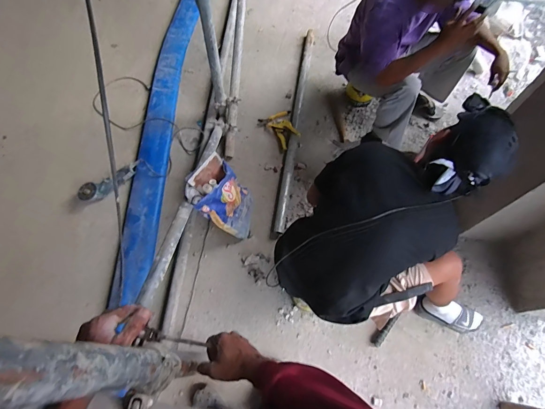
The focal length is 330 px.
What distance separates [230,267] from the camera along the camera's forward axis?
4.818 ft

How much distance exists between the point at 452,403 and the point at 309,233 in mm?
930

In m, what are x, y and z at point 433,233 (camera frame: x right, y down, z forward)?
(0.448, 0.081, 0.913)

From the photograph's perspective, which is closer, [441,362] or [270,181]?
[441,362]

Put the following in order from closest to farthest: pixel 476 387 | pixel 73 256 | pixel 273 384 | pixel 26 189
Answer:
pixel 273 384 → pixel 476 387 → pixel 73 256 → pixel 26 189

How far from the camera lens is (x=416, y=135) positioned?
69.43 inches

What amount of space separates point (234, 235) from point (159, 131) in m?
0.73

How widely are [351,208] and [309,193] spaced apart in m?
0.23

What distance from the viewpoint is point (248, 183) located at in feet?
5.46

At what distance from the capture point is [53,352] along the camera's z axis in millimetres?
249

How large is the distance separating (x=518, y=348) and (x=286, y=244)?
1.09 m

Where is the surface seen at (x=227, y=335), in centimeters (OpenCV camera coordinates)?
(-8.3, 24.2, 60.6)

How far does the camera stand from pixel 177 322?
1352 mm

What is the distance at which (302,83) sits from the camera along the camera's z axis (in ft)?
6.22

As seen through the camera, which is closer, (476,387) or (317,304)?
(317,304)

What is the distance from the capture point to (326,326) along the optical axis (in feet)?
4.48

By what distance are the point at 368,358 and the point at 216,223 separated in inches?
32.67

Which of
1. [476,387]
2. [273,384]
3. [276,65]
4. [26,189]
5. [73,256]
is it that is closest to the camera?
[273,384]

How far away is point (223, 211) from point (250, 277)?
1.076ft

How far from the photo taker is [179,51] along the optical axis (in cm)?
200.0

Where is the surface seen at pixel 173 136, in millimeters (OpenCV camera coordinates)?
(-532, -363, 1752)

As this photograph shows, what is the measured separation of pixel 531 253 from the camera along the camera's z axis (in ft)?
4.22
